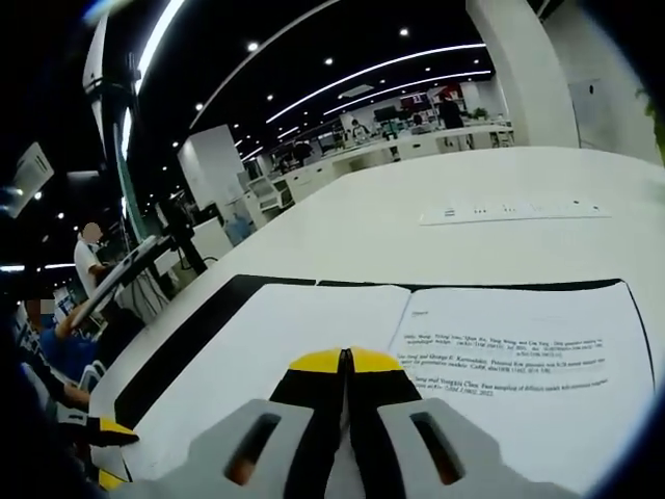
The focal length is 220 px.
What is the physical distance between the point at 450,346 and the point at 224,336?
0.673 ft

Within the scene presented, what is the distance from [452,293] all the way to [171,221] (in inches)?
21.15

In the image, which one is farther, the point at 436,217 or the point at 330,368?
the point at 436,217

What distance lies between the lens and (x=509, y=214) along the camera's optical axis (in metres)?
0.205

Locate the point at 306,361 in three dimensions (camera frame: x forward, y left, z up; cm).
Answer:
(8.9, 1.6, -4.7)

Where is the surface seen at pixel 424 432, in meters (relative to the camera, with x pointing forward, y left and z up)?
(0.046, -0.025, -0.053)

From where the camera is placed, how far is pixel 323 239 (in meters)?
0.334

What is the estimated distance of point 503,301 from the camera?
10.9 centimetres

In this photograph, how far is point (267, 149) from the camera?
502.1cm

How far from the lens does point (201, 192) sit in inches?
148.36

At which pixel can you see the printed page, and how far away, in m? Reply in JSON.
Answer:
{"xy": [520, 343], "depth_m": 0.081}

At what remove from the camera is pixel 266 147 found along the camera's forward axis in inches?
196.86

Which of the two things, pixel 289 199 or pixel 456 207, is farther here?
pixel 289 199

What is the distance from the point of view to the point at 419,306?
0.458ft

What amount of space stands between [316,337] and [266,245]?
30.1 centimetres

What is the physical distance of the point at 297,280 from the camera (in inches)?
9.90

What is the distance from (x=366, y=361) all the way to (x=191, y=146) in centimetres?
486.9

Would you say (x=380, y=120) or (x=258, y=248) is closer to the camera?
(x=258, y=248)
